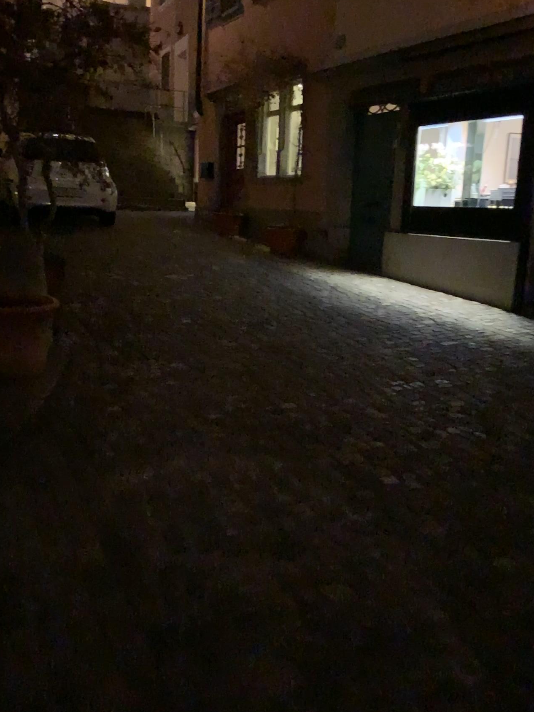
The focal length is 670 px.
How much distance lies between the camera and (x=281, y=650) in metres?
1.93

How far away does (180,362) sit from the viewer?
14.7 feet

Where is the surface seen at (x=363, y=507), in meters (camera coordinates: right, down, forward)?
(0.40, 0.62, 2.77)

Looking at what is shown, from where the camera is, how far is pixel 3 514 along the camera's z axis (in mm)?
2567

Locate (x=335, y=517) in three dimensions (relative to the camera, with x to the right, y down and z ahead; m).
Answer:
(0.27, 0.64, 2.68)

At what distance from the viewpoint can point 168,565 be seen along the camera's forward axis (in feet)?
7.59

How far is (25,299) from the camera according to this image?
3783 millimetres

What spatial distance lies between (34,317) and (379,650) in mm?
2696

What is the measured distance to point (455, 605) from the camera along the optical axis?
2.16m

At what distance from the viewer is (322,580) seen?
2.26 metres

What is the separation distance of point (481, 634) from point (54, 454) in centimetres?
199

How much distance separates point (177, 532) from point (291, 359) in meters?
2.28

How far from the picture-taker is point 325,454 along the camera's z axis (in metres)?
3.23

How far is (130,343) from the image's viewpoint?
4797 millimetres

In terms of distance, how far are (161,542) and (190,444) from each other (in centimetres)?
89

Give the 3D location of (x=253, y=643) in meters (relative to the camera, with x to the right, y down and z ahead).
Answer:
(-0.04, 0.83, 1.95)

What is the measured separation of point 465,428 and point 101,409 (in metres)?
1.96

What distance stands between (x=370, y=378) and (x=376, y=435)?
34.6 inches
